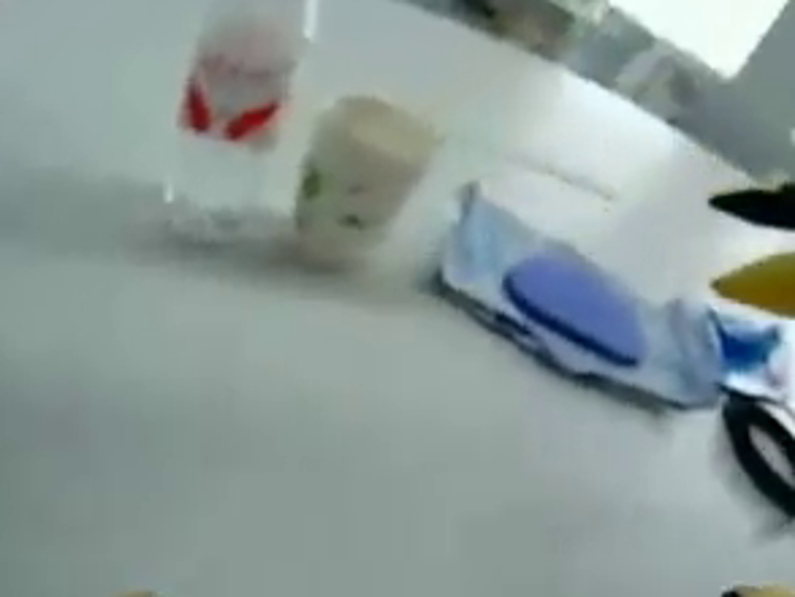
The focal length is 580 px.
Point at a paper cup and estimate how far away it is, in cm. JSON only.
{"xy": [362, 180], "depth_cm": 27.6}
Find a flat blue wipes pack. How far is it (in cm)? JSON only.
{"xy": [576, 305], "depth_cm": 38.6}
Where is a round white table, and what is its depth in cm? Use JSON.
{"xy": [20, 421], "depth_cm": 18.2}
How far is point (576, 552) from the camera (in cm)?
25.7
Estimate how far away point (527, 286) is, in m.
0.37
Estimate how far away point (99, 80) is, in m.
0.36
